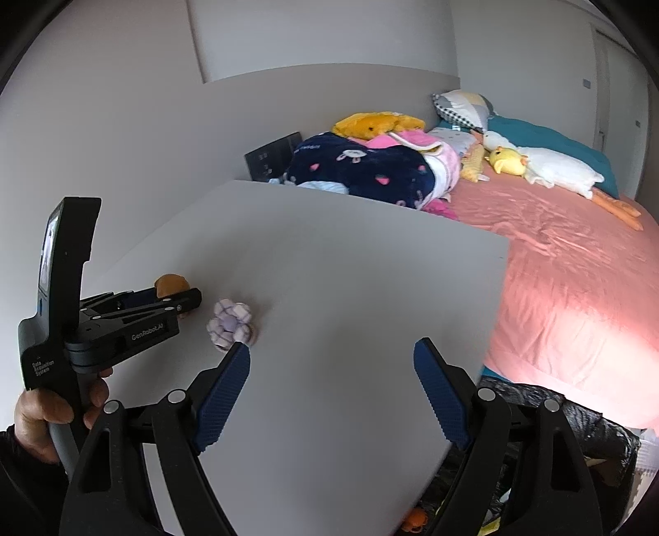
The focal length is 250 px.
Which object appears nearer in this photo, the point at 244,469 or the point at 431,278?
the point at 244,469

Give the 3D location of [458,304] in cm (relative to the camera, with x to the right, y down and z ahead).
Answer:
(9.9, 2.0, 17.9)

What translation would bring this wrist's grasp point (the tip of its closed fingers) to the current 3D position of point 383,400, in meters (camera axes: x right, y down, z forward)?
(0.031, 0.038, 0.010)

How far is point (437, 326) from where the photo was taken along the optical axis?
16.9cm

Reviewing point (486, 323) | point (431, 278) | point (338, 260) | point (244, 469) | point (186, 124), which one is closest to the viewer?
point (244, 469)

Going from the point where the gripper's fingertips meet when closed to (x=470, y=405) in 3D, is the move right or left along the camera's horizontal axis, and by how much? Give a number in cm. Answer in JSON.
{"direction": "right", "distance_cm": 4.4}

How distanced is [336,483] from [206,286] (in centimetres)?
21.5

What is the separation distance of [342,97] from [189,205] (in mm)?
549

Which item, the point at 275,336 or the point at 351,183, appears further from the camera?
the point at 351,183

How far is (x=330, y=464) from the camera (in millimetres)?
114

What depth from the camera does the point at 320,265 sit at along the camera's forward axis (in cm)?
23.4

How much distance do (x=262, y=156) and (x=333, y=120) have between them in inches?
10.96

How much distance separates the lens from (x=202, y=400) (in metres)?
0.07

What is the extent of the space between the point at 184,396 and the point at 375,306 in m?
0.15

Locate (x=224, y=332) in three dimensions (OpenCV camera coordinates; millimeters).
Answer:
(-83, 41, 180)

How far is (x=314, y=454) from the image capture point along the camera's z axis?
12.0cm

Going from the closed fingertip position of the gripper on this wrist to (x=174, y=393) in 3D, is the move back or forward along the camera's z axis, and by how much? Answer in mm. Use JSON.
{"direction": "back", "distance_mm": 63}

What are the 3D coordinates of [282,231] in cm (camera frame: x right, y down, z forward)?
(-5.7, -5.4, 28.5)

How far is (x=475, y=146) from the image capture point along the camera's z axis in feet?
3.49

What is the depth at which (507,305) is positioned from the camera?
559mm

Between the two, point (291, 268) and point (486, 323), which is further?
point (291, 268)

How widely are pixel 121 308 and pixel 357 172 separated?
40.0cm

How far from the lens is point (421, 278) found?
0.20 meters

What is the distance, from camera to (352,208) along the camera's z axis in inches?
11.71

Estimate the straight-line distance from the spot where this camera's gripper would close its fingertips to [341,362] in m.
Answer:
0.04

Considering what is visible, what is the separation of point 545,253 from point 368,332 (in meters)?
0.75

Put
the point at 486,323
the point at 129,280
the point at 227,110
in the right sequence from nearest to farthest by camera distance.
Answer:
the point at 486,323, the point at 129,280, the point at 227,110
